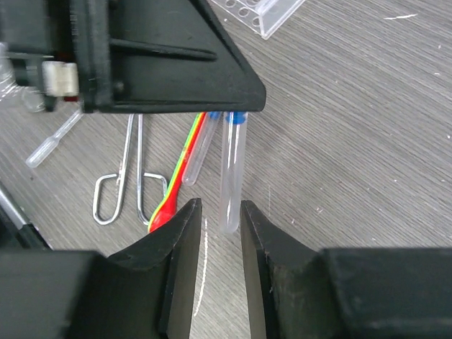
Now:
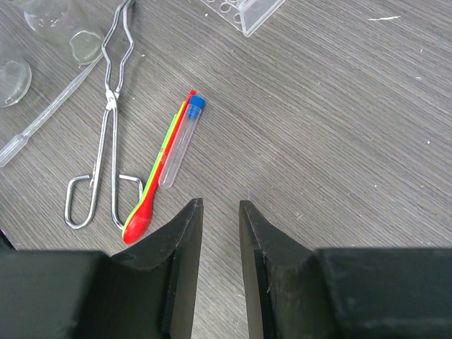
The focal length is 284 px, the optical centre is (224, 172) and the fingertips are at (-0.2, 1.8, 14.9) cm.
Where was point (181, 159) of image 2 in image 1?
[203, 157]
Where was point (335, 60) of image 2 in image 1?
[352, 58]
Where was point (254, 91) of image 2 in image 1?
[273, 91]
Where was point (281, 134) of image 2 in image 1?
[300, 132]
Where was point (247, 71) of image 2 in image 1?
[266, 72]
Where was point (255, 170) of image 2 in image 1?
[275, 167]
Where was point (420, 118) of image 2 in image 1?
[440, 113]
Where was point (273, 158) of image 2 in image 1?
[292, 155]
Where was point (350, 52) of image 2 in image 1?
[367, 50]
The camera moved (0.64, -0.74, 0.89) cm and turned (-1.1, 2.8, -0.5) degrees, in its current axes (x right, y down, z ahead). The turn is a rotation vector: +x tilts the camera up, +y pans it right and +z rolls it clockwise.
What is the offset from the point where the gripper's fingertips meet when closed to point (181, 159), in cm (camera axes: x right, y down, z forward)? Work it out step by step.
Match in image 1: (203, 157)
Lens distortion: small
Corrected for the turn = (203, 157) rotated by (1.1, -2.8, 0.5) degrees = (189, 151)
Disparity in x = 189 - 181 = 8 px, too small to triangulate
Estimated depth ≈ 24.3 cm
Right of the camera = (x - centre x) * depth / focal length = (181 - 224) * 24.3 / 284 = -3.7 cm
Down from the camera = (y - centre y) * depth / focal length = (159 - 172) * 24.3 / 284 = -1.1 cm
Offset = (right, down, depth) - fingertips = (-3.7, -1.1, 24.3) - (-0.2, 1.8, 14.9) = (-3.5, -2.9, 9.4) cm
Between the fingers? no
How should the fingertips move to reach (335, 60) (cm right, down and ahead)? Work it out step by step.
Match in image 1: (352, 58)
Lens distortion: small
Corrected for the turn = (352, 58) rotated by (1.1, -2.8, 0.5) degrees = (338, 55)
Disparity in y = 55 - 60 = -5 px, too small to triangulate
Estimated depth ≈ 24.1 cm
Right of the camera ≈ 9.6 cm
Down from the camera ≈ -9.6 cm
Offset = (right, down, depth) - fingertips = (9.6, -9.6, 24.1) - (-0.2, 1.8, 14.9) = (9.8, -11.4, 9.2) cm
Between the fingers? no
